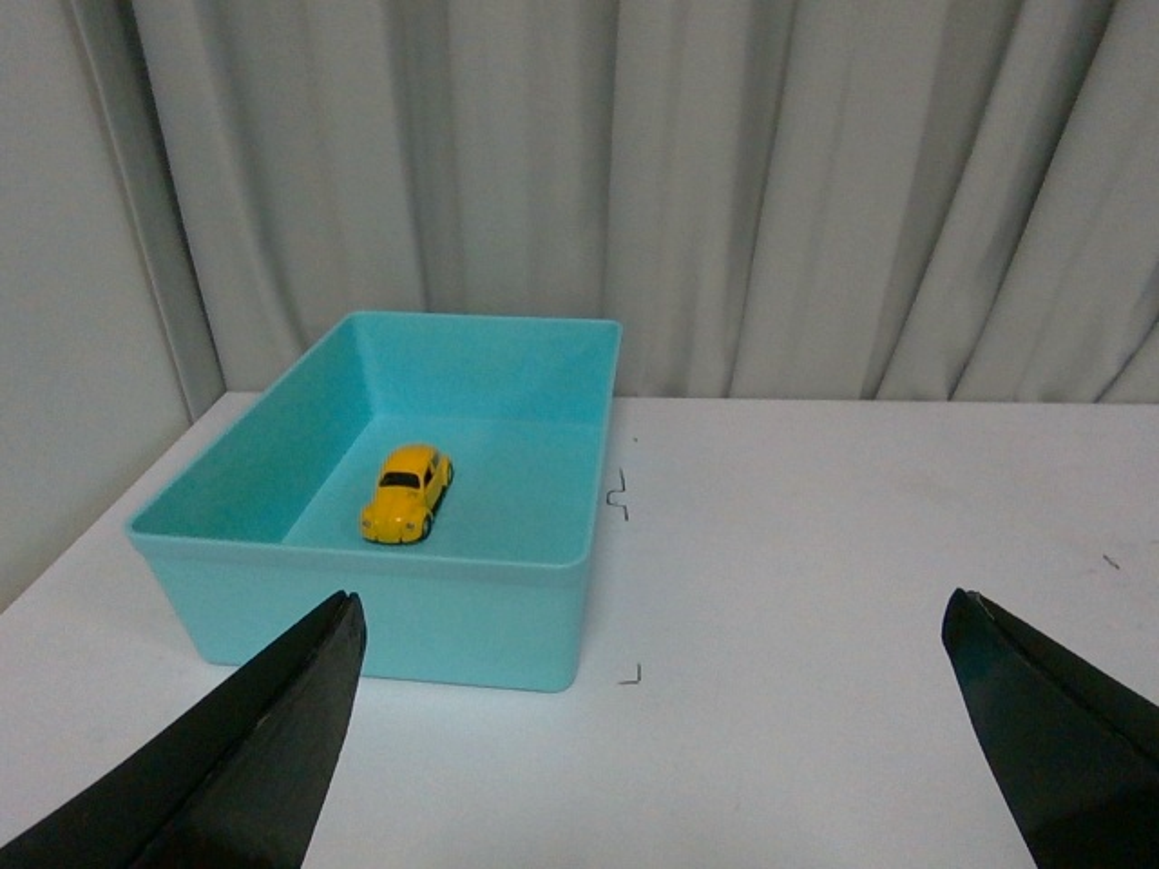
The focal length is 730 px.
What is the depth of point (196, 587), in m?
0.37
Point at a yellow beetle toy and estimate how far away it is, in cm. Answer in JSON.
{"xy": [408, 495], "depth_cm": 49.0}
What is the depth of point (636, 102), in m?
0.52
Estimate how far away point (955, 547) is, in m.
0.52
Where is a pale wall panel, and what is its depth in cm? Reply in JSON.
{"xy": [73, 272], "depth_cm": 51.2}
